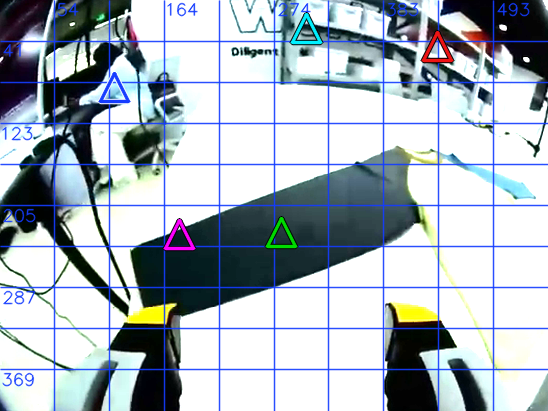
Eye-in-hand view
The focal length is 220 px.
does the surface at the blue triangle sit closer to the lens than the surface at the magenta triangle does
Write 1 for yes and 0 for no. 0
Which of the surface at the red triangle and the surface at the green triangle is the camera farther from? surface at the red triangle
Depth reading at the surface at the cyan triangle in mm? 1927
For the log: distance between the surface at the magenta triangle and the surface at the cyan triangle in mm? 2727
